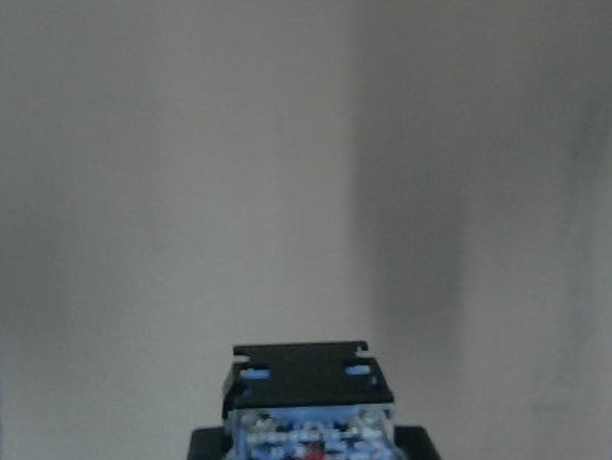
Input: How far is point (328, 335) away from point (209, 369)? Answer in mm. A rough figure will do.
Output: ~46 millimetres
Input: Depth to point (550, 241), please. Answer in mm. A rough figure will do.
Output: ~255 millimetres
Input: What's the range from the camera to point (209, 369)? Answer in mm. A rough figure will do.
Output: ~253 millimetres
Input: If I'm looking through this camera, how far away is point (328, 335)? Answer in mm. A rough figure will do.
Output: ~254 millimetres
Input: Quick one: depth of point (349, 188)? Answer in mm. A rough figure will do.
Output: ~247 millimetres
